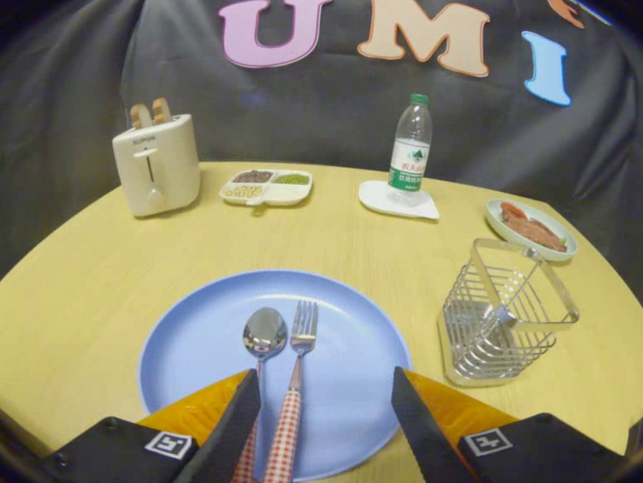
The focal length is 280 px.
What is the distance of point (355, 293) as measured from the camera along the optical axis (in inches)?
9.80

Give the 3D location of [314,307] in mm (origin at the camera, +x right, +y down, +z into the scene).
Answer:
(-7, 71, 259)

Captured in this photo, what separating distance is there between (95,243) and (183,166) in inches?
8.47

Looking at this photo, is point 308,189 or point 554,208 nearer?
point 308,189

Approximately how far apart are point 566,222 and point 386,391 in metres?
0.696

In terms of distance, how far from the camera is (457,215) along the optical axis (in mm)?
471

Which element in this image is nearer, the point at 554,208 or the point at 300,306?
the point at 300,306

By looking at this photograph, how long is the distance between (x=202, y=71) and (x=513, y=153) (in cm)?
87.4

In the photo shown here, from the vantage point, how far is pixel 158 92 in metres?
0.605

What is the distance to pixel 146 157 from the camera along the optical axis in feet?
1.158

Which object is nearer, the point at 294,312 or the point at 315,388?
the point at 315,388

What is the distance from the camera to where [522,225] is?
396 mm

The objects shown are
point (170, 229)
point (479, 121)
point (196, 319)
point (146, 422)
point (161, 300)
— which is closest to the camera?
point (146, 422)

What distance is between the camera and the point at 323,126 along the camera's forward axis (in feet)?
2.154

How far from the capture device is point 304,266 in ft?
1.086

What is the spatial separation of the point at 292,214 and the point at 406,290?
0.757 feet

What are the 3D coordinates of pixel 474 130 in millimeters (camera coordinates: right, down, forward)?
(382, -336, 588)

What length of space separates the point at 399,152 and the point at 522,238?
0.849ft

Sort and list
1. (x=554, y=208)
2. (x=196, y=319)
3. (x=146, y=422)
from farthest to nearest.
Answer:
1. (x=554, y=208)
2. (x=196, y=319)
3. (x=146, y=422)

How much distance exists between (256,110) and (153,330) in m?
0.657

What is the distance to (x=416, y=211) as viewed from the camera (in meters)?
0.457

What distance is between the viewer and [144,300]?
0.267 m

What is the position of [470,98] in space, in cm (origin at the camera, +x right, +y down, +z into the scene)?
(36.3, -42.1, 54.1)
